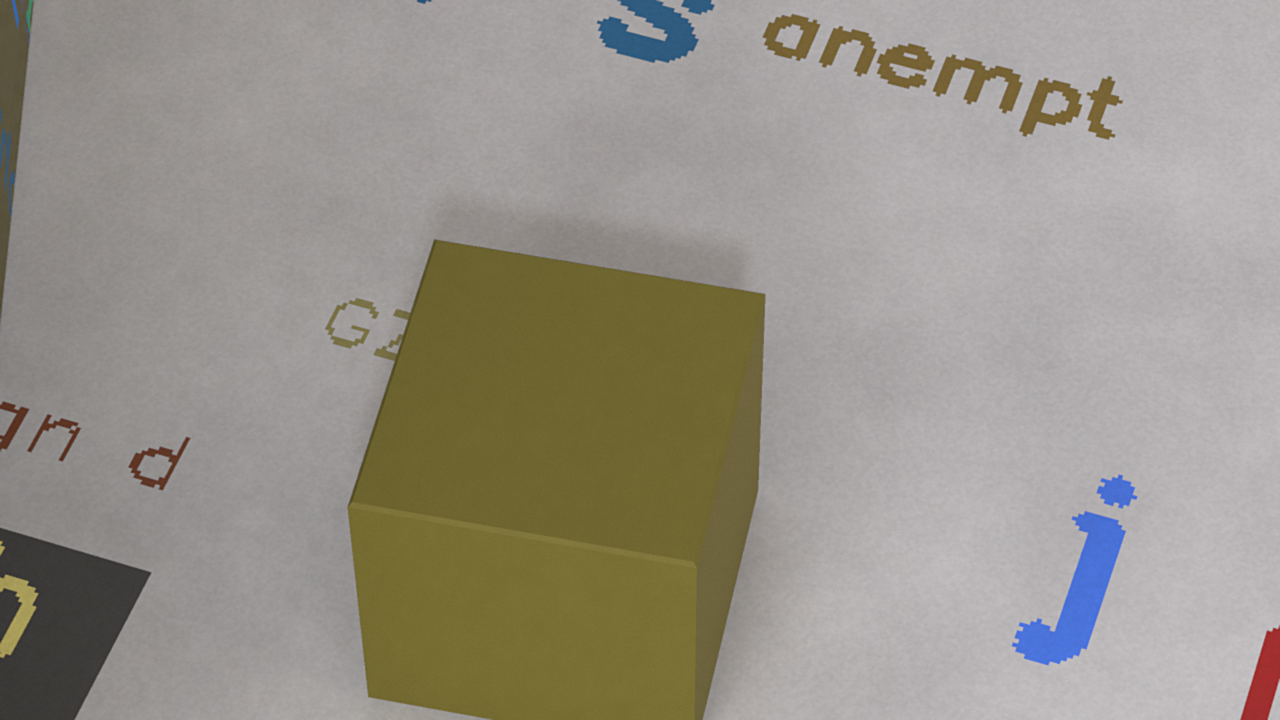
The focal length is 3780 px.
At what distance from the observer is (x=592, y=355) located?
47.9cm

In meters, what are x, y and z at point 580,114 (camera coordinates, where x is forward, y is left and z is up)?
(0.563, 0.009, 0.037)

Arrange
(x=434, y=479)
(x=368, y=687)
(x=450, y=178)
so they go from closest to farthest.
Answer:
(x=434, y=479)
(x=368, y=687)
(x=450, y=178)

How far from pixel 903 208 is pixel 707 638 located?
93 mm

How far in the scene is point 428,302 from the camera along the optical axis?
485 millimetres

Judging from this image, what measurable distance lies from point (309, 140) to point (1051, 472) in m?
0.12

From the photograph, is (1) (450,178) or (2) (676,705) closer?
(2) (676,705)

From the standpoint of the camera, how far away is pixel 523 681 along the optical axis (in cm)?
48.8

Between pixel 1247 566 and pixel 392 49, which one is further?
pixel 392 49

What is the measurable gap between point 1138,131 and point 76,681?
17.7 cm

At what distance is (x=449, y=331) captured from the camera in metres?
0.48

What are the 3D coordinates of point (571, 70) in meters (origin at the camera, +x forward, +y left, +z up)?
(0.568, 0.010, 0.044)

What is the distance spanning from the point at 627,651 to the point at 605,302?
0.04 m

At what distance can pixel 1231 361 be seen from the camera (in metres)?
0.53

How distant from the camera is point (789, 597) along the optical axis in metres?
0.51

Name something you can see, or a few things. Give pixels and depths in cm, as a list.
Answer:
- cube (557,490): 46.6 cm

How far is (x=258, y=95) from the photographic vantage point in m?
0.57

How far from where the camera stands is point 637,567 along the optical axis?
1.516 ft
